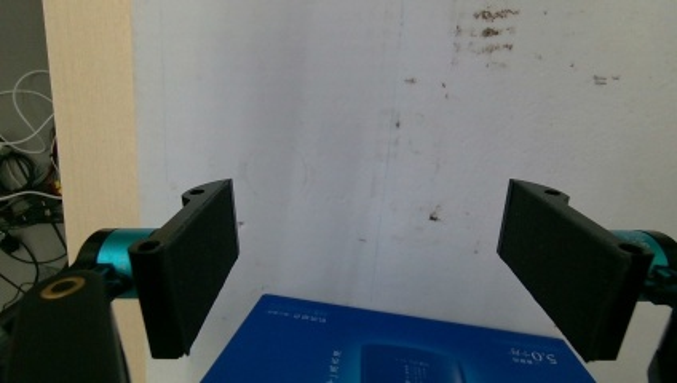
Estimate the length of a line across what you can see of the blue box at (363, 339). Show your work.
Physical span ≈ 24.9 cm
Opposite edges: (232, 339), (556, 339)
Apparent span = 556 - 232 = 324 px
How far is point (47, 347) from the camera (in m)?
0.050
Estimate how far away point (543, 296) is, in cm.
8.7
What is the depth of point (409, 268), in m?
0.276
